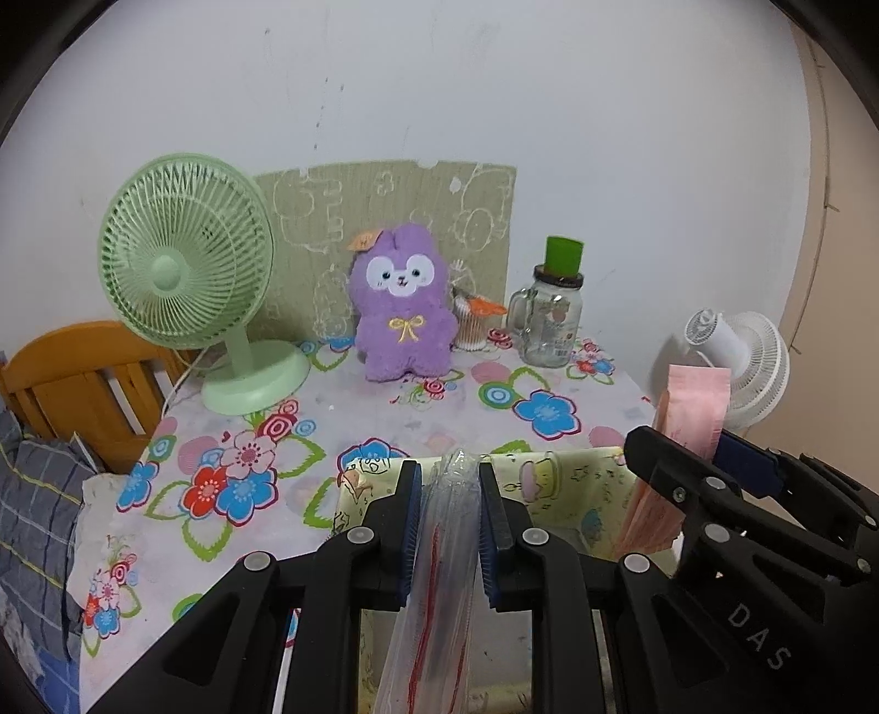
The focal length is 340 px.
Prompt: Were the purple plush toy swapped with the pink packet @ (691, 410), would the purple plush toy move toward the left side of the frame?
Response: no

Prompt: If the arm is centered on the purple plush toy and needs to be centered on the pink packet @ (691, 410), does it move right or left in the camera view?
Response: right

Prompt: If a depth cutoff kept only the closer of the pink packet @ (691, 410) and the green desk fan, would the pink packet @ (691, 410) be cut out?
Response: no

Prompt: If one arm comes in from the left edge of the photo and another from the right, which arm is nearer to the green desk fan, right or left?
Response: left

